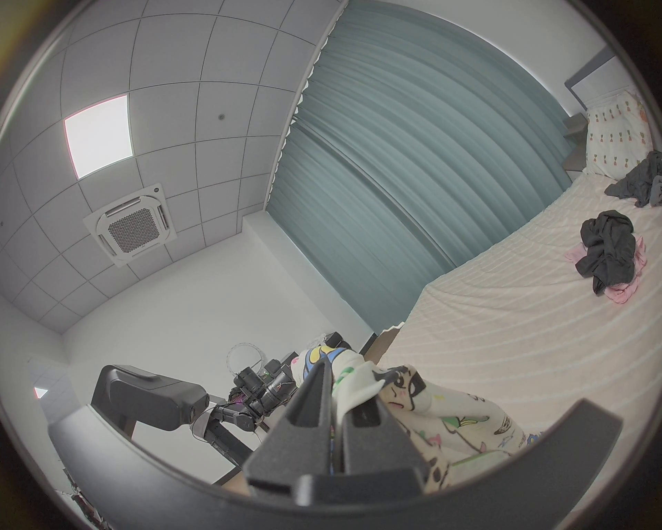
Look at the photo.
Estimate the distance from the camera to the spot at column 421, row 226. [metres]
1.56 m from the camera.

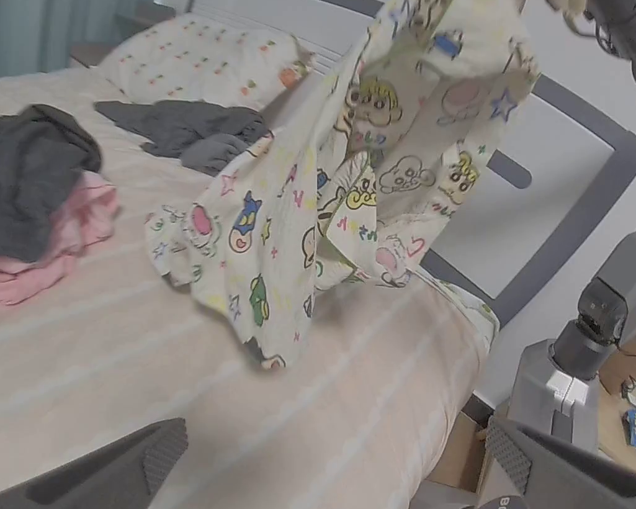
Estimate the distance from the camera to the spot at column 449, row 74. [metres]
0.19 m from the camera.

